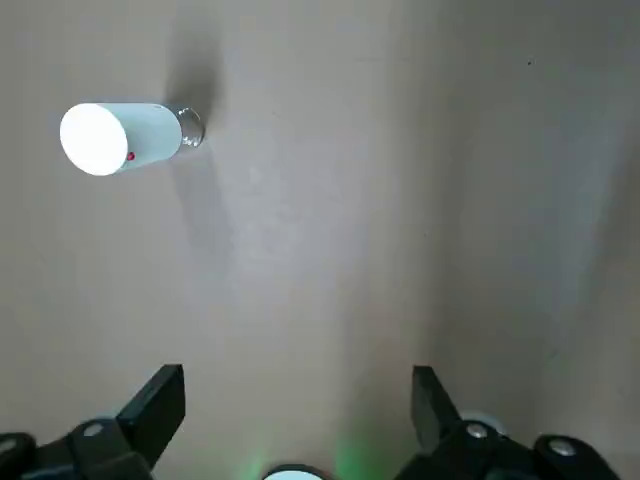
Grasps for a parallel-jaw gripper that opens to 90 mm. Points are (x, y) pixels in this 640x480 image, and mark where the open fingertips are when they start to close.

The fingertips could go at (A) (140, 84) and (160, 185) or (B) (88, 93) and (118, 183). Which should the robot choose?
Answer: B

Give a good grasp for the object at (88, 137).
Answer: [[101, 91], [125, 181]]

